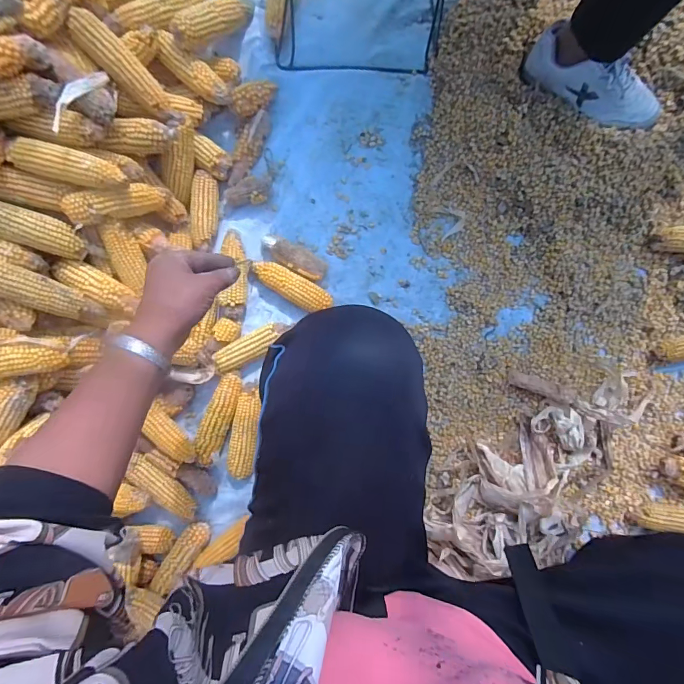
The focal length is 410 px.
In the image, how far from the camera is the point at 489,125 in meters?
0.747

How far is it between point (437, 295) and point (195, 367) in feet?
1.540

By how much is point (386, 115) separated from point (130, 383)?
681 millimetres

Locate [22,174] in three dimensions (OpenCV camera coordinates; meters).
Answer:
(-0.459, -0.240, 0.627)

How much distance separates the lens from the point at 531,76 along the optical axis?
0.751 meters

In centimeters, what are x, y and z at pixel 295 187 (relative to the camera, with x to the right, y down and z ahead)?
(-8.2, -28.4, 77.8)

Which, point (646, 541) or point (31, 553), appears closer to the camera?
point (31, 553)

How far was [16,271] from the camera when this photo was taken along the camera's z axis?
0.603 m

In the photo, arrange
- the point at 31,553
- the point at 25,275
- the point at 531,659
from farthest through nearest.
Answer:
the point at 25,275 > the point at 531,659 > the point at 31,553

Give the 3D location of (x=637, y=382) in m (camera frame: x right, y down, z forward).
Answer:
(0.566, 0.078, 0.750)

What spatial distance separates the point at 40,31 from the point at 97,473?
25.94 inches

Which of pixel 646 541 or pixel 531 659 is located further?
pixel 646 541

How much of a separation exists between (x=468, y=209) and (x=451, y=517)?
573 millimetres

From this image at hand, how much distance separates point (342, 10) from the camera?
78.5 centimetres

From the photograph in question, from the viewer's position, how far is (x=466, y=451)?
75.5cm

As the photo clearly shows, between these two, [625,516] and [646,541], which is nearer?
[646,541]

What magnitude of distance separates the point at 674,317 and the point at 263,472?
32.40 inches

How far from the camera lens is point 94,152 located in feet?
2.199

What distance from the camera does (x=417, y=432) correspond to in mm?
377

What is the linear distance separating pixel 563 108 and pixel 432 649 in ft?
2.824

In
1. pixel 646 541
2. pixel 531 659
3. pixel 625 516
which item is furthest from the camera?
pixel 625 516

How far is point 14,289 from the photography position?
60.1 cm

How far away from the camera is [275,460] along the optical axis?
14.16 inches
